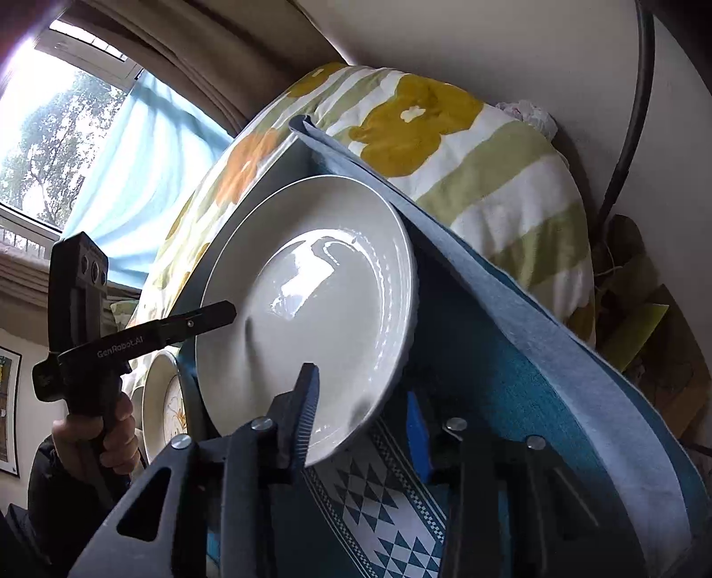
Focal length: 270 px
(1) Depth of the surface at (394, 277) from the viewer?
Solution: around 12.9 cm
(2) What is the distance between the camera and the surface at (324, 493)?
Solution: around 13.4 cm
(3) Under 6 cm from the camera, the surface at (384, 358)?
Solution: no
(4) Between the surface at (346, 291) and the surface at (407, 467), which is nearer the lens?
Solution: the surface at (407, 467)
(5) I want to know how far the surface at (253, 459) is from the camera.
Solution: around 5.9 cm
(6) Depth of the surface at (536, 228) from the viewer?
Solution: around 28.3 cm
(7) Could you work out the distance between the surface at (394, 277) and the surface at (407, 467)?
Solution: around 9.4 cm
